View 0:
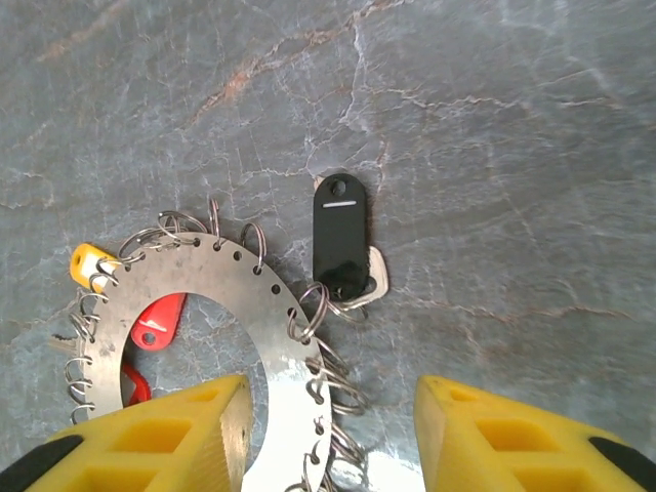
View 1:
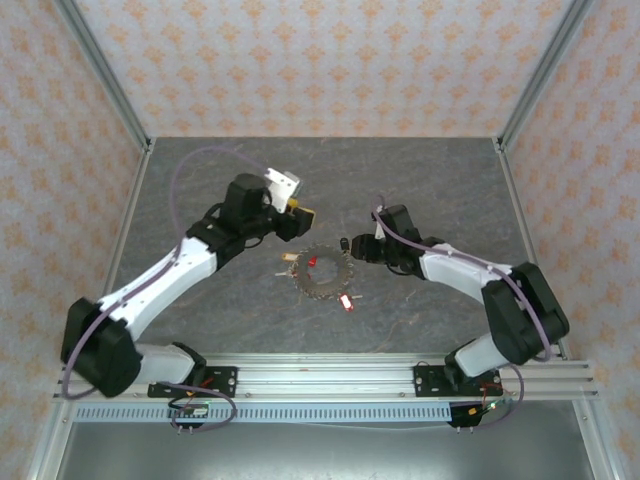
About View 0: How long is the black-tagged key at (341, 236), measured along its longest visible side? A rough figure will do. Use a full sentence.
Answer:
Physically, the black-tagged key at (341, 236) is about 5 centimeters in length.
